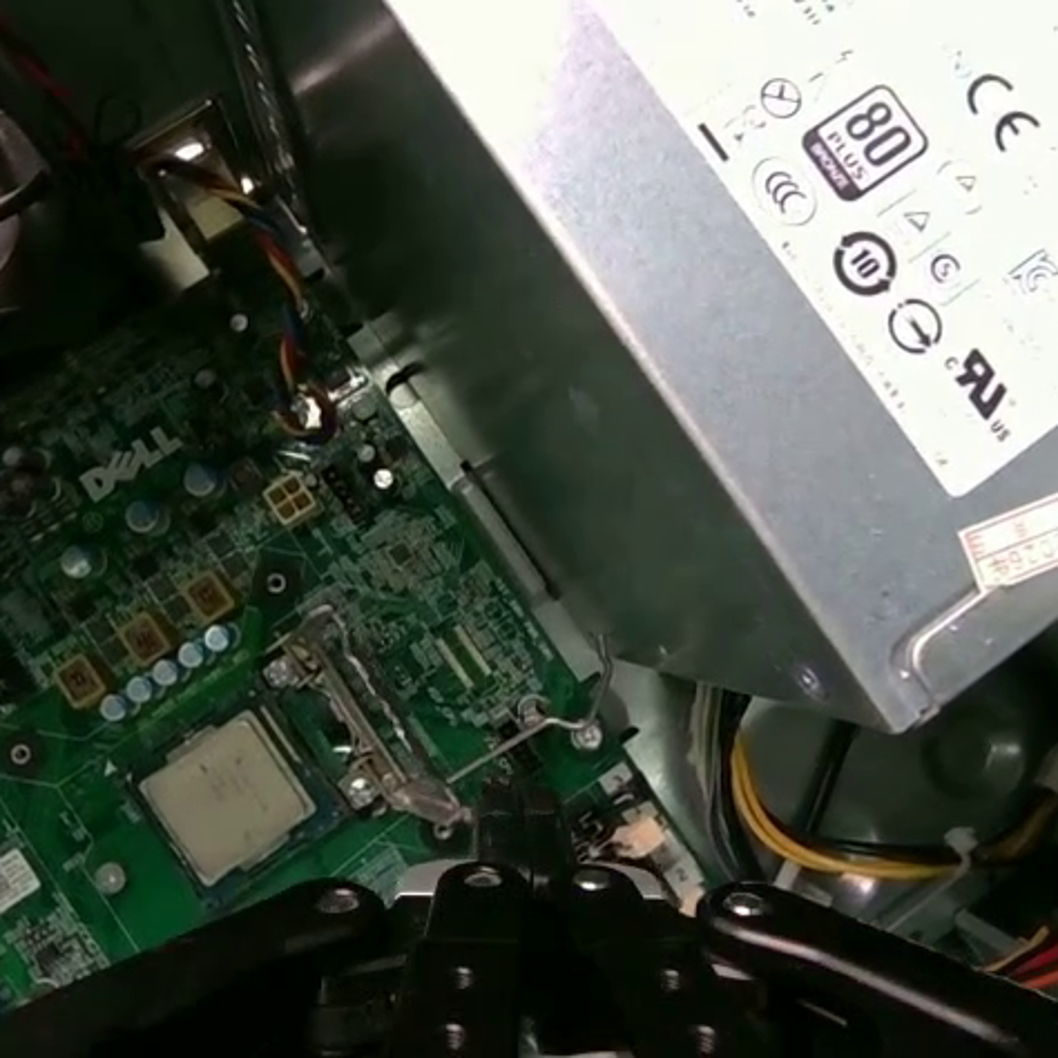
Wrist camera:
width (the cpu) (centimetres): 3.4
